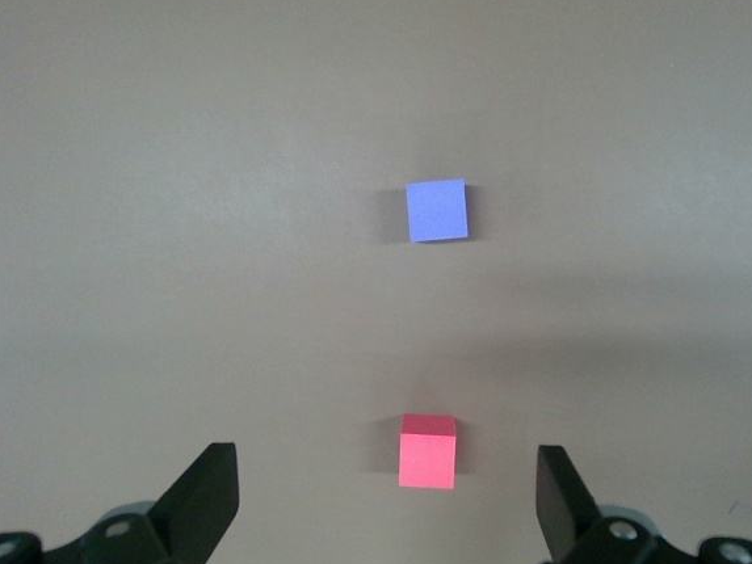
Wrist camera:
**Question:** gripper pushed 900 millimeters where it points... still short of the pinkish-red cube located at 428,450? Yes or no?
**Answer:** No.

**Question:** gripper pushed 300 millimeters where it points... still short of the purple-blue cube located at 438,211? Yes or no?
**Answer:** Yes.

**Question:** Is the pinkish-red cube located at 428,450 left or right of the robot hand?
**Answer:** right

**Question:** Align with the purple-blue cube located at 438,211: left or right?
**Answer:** right

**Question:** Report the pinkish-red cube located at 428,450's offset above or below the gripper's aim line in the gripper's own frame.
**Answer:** Down by 156 millimeters.

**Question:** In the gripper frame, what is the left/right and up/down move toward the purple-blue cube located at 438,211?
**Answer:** Right by 31 millimeters / up by 103 millimeters.

